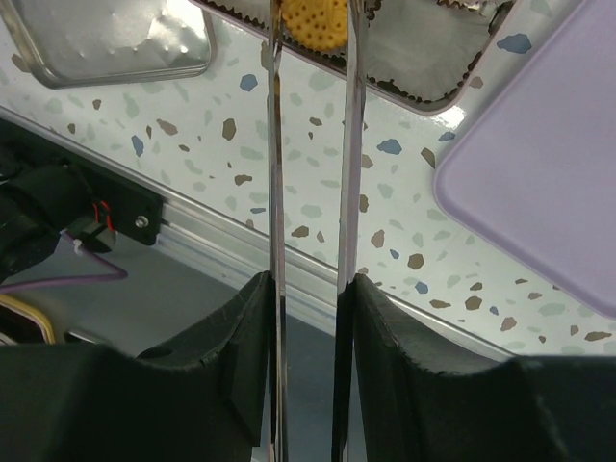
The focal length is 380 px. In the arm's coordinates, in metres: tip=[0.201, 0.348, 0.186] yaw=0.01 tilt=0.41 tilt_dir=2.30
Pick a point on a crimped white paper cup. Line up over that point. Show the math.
Crimped white paper cup: at (423, 58)
Going straight down, the gripper lands at: (377, 140)
Gap right in the picture ≈ 0.028 m
Gap up in the picture ≈ 0.062 m
Picture right, in the arm's axes = (cos(yaw), sin(yaw)) = (cos(0.01), sin(0.01)) = (1.000, 0.010)
Picture up, in the arm's axes = (-sin(yaw), cos(yaw)) = (-0.010, 1.000)
Move = gap right · picture right + gap up · picture up = 0.028 · (1.000, 0.010) + 0.062 · (-0.010, 1.000) = (0.027, 0.062) m
Goal = tip + move = (0.201, 0.348) + (0.027, 0.062) = (0.228, 0.410) m
Distance to move = √(0.027² + 0.062²) = 0.068 m
Already lined up (within 0.02 m)? 0.068 ≥ 0.02, so no
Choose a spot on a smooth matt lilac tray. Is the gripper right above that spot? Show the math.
Smooth matt lilac tray: at (549, 173)
Going straight down, the gripper lands at: (377, 140)
Gap right in the picture ≈ 0.126 m
Gap up in the picture ≈ -0.012 m
Picture right, in the arm's axes = (cos(yaw), sin(yaw)) = (cos(0.01), sin(0.01)) = (1.000, 0.010)
Picture up, in the arm's axes = (-sin(yaw), cos(yaw)) = (-0.010, 1.000)
Move = gap right · picture right + gap up · picture up = 0.126 · (1.000, 0.010) + (-0.012) · (-0.010, 1.000) = (0.126, -0.011) m
Goal = tip + move = (0.201, 0.348) + (0.126, -0.011) = (0.327, 0.337) m
Distance to move = √(0.126² + (-0.011)²) = 0.126 m
Lined up (within 0.02 m)? 0.126 ≥ 0.02, so no
